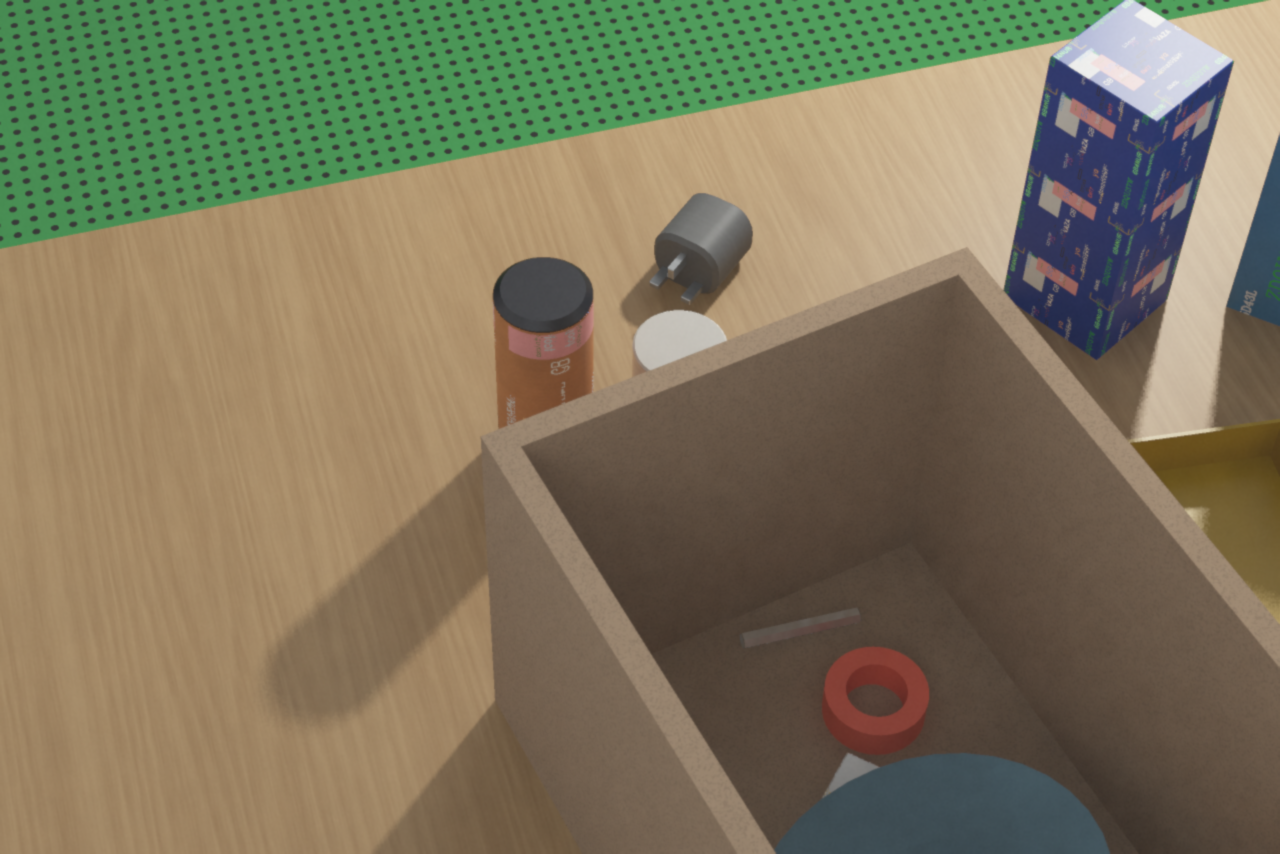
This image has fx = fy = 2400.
How far off is the can at [542, 337] from whoever took this picture in feet? Digits only.
=> 4.1
Between the spot at [527, 465] and the spot at [1216, 455], which is nearer the lens?
=> spot at [527, 465]
In this picture, how far from the camera is the spot at [507, 420] in feet? Digits only.
=> 4.3
Q: distance between the box at [1114, 175] and the can at [542, 337] in feet? Digits only.
=> 1.1
The box at [1114, 175] is how far from the camera in feet? Digits only.
=> 4.3
How far does the camera sit from the spot at [1275, 182] in feet? Digits only.
=> 4.4
How much distance separates the camera from the spot at [671, 569] in feet? Digits only.
=> 4.0
